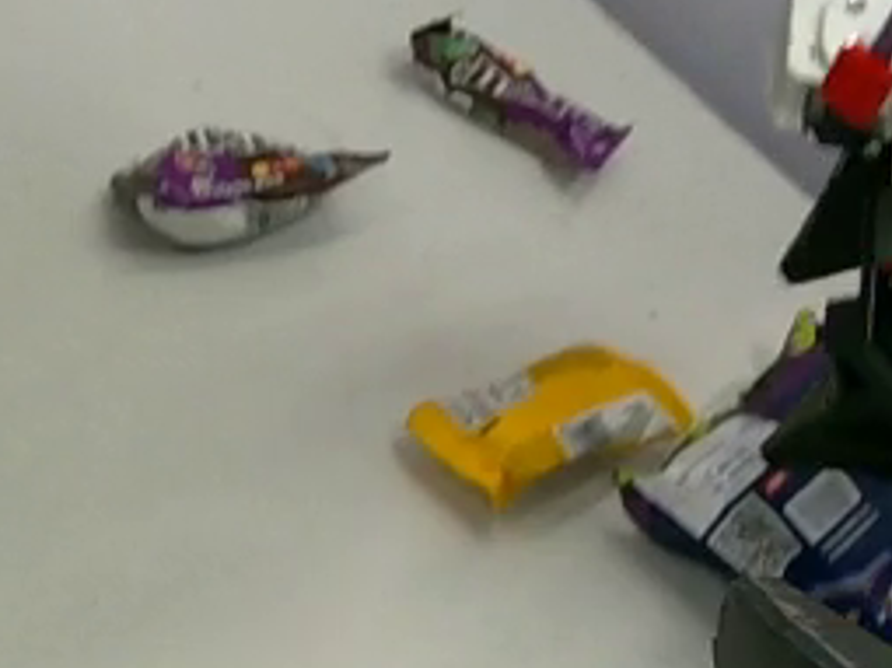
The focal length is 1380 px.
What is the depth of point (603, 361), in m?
0.63
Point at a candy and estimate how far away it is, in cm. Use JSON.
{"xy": [473, 71], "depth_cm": 74.9}
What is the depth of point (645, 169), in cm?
78.8
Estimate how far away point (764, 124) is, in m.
0.89
